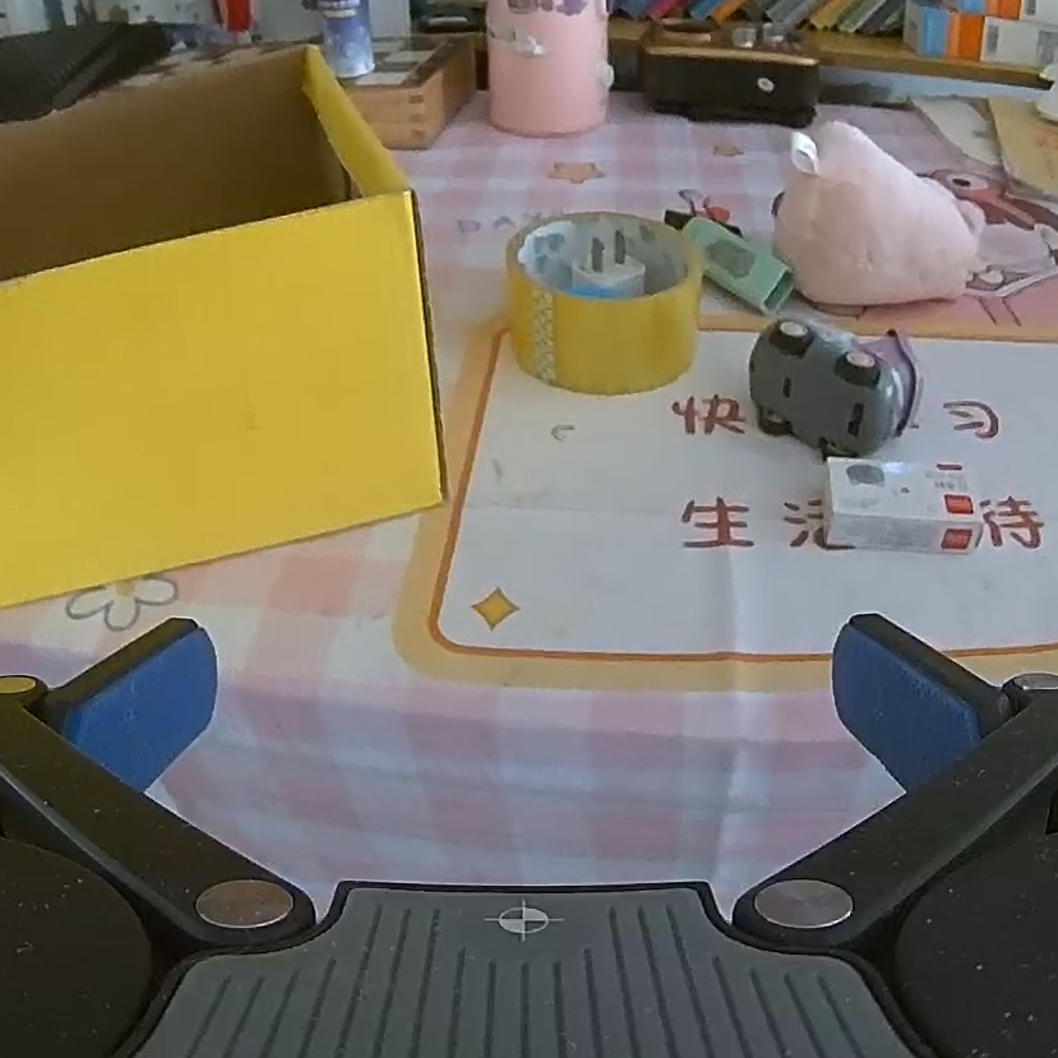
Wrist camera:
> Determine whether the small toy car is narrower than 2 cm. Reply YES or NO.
NO
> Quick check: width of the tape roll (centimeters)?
roughly 7.7 cm
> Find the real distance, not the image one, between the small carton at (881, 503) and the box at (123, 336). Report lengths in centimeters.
roughly 24.4 cm
